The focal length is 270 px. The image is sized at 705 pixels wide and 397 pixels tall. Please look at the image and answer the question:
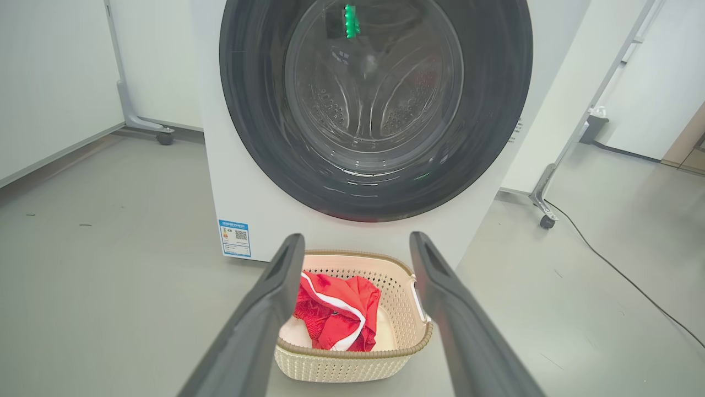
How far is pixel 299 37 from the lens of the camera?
1.212 feet

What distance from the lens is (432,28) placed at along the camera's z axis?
0.346 meters

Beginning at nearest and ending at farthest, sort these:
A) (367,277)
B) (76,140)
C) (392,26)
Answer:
(392,26)
(367,277)
(76,140)

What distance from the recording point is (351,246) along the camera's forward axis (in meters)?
0.548

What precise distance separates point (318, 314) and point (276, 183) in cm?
23.3

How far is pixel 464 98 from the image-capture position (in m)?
0.396

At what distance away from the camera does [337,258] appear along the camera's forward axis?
1.633ft

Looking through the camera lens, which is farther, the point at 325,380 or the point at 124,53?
the point at 124,53

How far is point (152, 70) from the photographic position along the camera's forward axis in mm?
887

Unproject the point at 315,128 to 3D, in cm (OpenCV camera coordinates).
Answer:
(-6.0, -10.1, 43.7)

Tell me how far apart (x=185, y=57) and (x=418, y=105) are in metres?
0.845

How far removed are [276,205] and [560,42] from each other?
1.643 feet

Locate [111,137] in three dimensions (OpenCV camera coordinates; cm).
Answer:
(-85.6, -19.0, 91.9)

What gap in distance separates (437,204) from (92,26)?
3.632ft

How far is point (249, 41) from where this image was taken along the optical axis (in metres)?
0.351

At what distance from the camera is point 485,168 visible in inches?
16.60

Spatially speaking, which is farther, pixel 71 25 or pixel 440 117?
pixel 71 25

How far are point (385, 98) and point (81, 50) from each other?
0.957 metres

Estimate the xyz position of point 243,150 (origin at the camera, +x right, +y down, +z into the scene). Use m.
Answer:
(-0.177, -0.065, 0.437)

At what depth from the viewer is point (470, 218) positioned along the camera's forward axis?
1.677ft

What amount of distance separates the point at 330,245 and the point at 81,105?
91.7 cm

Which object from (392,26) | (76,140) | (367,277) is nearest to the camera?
(392,26)
